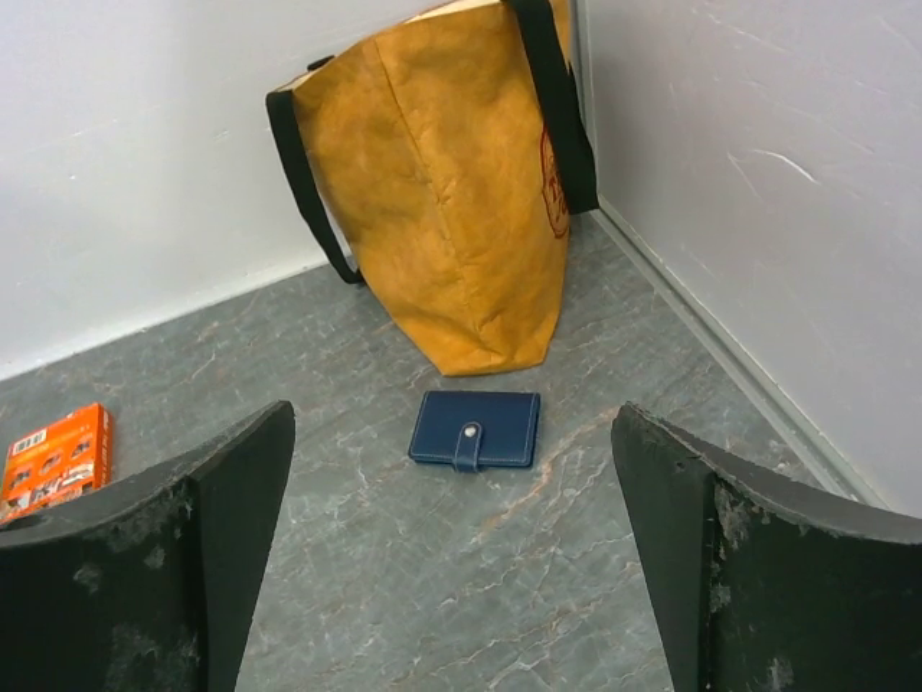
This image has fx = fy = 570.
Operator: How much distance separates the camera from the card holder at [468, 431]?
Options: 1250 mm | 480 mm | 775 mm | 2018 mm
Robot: 480 mm
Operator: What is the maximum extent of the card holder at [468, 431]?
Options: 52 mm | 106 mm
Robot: 106 mm
